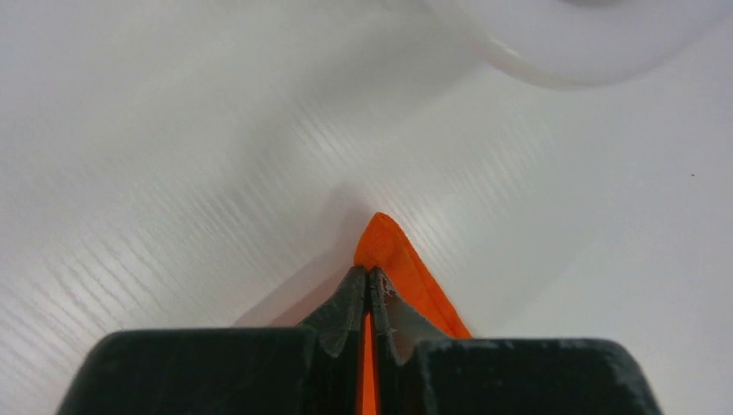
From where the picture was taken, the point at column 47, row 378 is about 0.14 metres away.
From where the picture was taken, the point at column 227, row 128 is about 0.14 metres away.
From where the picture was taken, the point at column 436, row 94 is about 0.17 metres away.
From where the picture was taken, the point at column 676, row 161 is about 0.21 metres away.
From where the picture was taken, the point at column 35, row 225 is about 0.13 metres away.
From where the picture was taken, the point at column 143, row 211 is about 0.14 metres away.
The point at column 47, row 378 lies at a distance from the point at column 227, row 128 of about 0.12 metres.
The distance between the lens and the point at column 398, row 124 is 0.16 metres.
